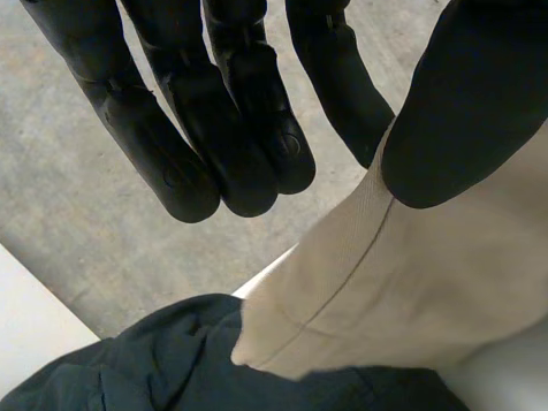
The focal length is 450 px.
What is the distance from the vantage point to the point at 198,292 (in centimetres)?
66.6

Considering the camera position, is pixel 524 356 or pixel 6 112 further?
pixel 6 112

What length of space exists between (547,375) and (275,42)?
513 mm

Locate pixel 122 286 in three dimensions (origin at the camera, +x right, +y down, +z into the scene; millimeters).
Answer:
(-215, 115, 652)

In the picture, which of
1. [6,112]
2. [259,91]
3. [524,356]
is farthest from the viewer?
[6,112]

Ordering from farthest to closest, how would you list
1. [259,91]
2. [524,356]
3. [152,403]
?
1. [152,403]
2. [524,356]
3. [259,91]

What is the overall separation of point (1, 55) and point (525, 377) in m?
0.648

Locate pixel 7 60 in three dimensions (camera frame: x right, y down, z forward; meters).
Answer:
(-0.329, -0.179, 0.581)

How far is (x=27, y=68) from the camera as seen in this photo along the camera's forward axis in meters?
0.585

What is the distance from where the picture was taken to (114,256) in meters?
0.643

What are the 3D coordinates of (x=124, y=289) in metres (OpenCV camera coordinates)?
(-0.212, 0.121, 0.653)

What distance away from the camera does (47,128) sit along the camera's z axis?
1.973 ft

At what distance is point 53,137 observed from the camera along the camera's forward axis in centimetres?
60.4

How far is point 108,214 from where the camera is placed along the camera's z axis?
0.630m

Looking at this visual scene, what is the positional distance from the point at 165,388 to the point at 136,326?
76 mm

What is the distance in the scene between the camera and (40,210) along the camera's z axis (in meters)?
0.620

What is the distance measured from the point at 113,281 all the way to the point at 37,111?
0.246 metres

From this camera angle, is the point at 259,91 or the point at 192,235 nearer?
the point at 259,91

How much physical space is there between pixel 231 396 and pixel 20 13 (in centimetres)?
53.2

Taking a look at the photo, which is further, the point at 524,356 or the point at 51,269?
the point at 51,269

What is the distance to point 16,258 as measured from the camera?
2.048ft

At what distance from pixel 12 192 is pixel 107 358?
362 millimetres

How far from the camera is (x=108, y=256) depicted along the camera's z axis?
2.106 feet
